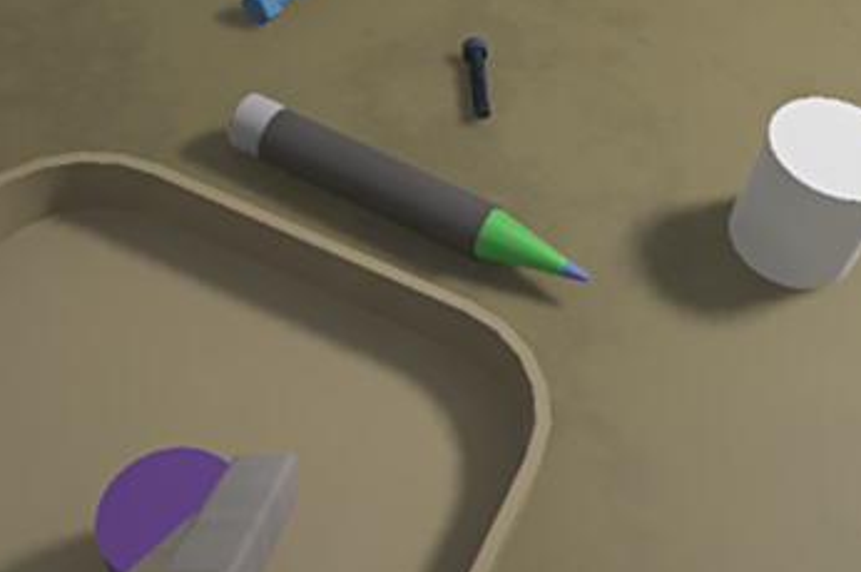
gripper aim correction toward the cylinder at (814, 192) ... 7.2 centimetres to the right, 1.3 centimetres up
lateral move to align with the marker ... 5.6 centimetres to the left
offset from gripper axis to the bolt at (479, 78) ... 3.1 centimetres to the left, 4.2 centimetres up
